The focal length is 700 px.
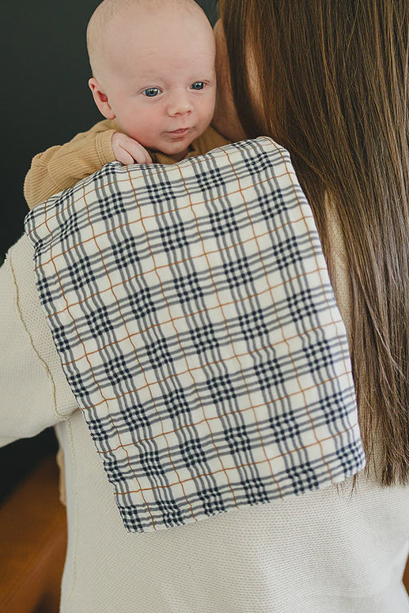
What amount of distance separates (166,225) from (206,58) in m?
0.28

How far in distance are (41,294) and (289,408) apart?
249 mm

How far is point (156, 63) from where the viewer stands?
783mm

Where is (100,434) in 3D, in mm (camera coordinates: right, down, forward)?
(-98, 120, 675)

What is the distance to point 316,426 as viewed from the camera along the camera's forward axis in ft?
2.05

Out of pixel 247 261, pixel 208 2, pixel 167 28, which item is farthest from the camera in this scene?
pixel 208 2

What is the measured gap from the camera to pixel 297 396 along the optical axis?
0.62 meters

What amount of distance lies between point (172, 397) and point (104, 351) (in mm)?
75

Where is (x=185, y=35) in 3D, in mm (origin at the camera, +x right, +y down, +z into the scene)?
(-22, -307, 778)

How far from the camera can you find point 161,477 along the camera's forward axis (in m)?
0.67

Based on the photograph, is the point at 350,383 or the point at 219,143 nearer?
the point at 350,383

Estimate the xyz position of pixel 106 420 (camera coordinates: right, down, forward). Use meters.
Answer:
(-0.09, 0.11, 0.67)

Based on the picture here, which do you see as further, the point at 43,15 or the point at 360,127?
the point at 43,15

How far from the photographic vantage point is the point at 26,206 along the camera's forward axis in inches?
71.9

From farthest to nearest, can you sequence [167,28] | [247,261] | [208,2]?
[208,2]
[167,28]
[247,261]

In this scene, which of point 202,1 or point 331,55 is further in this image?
point 202,1

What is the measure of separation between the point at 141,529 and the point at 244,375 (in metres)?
0.20

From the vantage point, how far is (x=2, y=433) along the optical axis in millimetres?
806

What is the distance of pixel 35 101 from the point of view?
5.68 ft

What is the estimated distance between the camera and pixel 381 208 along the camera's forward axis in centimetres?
67

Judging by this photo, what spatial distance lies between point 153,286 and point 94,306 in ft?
0.20

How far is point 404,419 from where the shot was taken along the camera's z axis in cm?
75

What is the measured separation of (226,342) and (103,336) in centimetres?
11
